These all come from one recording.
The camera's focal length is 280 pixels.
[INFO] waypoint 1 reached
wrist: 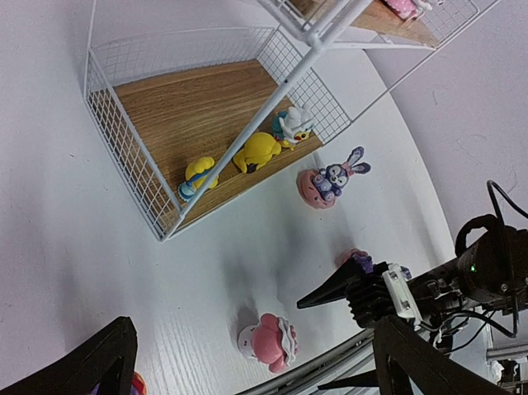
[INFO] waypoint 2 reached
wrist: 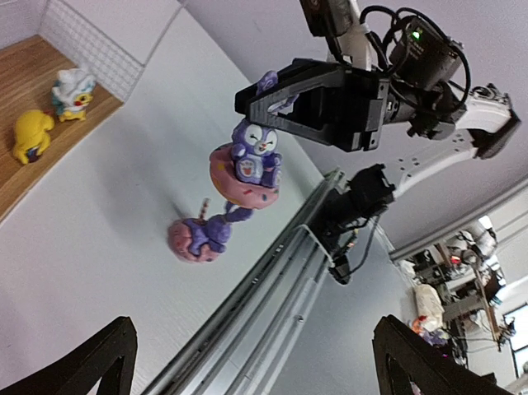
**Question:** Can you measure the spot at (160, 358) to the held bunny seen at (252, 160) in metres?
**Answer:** 0.207

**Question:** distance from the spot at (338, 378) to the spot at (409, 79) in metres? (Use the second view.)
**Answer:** 0.418

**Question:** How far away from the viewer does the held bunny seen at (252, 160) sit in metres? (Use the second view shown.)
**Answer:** 0.202

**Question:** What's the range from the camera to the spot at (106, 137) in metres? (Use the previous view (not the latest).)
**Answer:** 0.275

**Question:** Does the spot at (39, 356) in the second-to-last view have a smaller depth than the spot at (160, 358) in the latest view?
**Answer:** yep

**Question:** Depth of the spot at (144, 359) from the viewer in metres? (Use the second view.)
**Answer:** 0.219

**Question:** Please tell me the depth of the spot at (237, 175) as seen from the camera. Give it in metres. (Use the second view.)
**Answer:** 0.200

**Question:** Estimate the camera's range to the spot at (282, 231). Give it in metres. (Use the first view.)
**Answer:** 0.346

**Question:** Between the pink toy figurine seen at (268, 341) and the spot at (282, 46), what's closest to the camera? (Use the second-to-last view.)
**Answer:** pink toy figurine seen at (268, 341)

